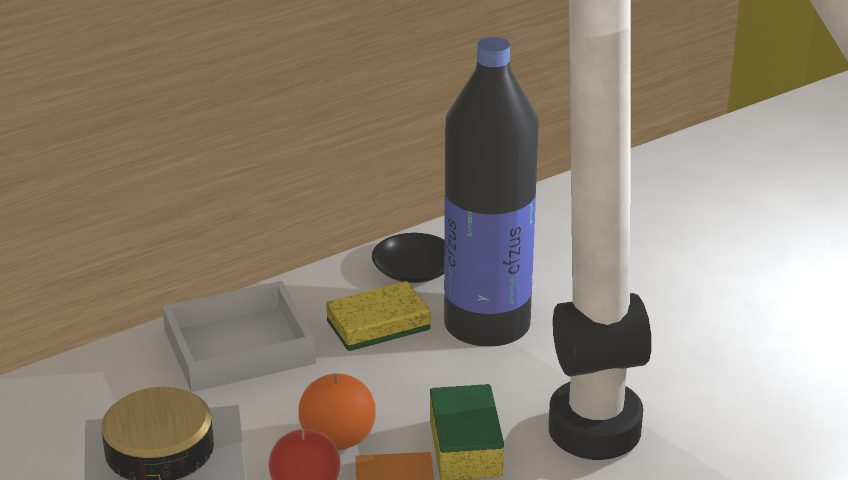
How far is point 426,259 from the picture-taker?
176.4 cm

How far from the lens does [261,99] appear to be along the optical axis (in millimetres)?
3878

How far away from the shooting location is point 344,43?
4.127 meters

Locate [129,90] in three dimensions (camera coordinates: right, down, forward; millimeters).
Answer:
(-700, -355, 3917)

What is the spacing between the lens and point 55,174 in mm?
3589

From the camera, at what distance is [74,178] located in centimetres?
357.4

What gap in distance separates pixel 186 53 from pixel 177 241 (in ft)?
2.821

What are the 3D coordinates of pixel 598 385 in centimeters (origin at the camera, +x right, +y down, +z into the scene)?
(15.5, 12.9, 146.6)

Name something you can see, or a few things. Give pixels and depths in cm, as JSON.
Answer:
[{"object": "bowl", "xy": [410, 257], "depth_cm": 176.7}, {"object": "bottle", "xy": [490, 203], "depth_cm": 154.9}]

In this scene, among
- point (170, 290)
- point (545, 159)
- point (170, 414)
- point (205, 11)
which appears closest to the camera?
point (170, 414)

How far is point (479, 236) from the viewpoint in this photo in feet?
5.153

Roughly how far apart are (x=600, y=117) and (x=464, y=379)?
1.140ft

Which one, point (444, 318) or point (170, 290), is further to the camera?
point (170, 290)

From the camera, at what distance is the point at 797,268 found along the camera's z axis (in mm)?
1756

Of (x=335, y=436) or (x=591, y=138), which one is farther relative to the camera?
(x=335, y=436)

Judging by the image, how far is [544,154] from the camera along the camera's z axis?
12.002ft

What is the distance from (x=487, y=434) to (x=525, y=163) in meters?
0.258

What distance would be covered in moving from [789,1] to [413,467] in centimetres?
177.9
